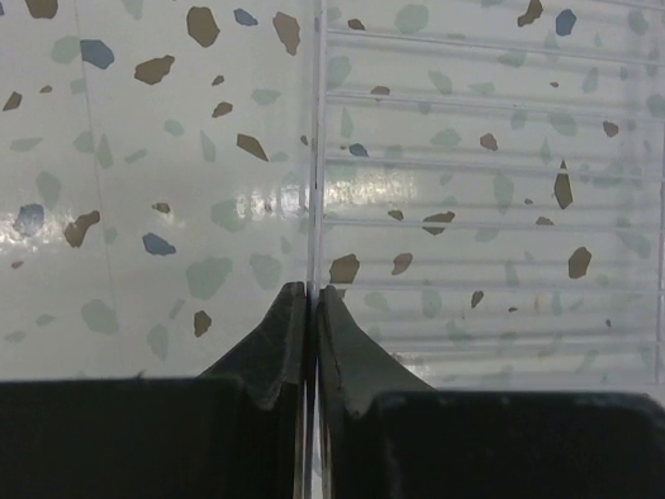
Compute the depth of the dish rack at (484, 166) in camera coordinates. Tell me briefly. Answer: Roughly 0.270 meters from the viewpoint.
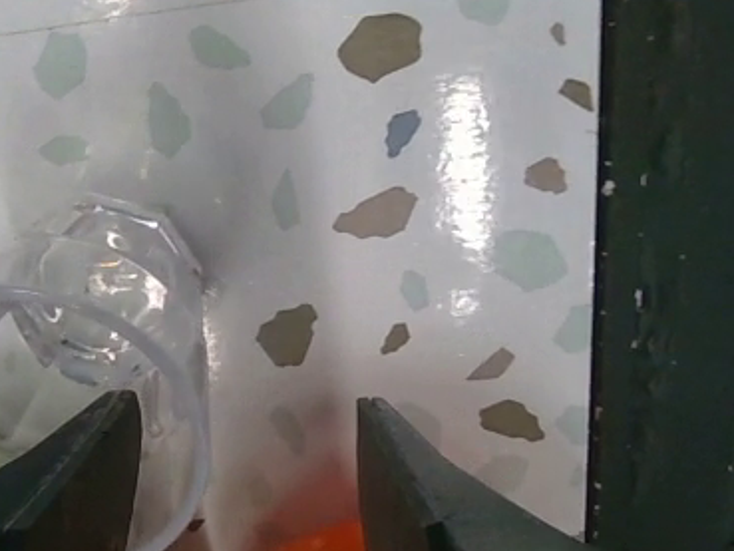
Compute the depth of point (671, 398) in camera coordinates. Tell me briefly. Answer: Roughly 0.222 meters from the viewpoint.
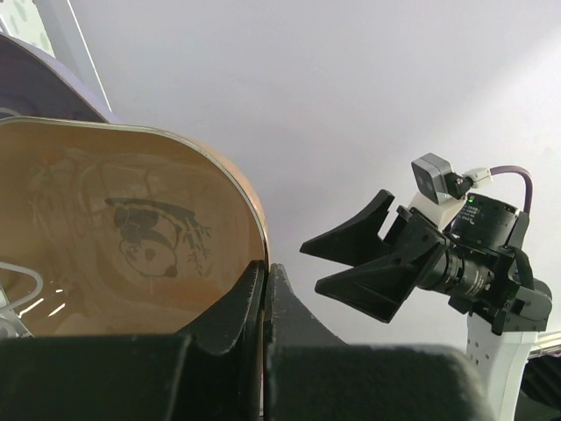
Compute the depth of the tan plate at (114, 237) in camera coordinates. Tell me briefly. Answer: Roughly 0.193 meters from the viewpoint.
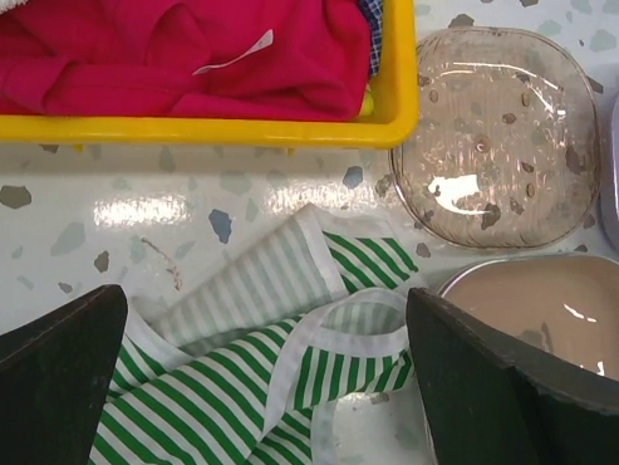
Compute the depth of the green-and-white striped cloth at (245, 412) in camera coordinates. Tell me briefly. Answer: Roughly 0.249 meters from the viewpoint.
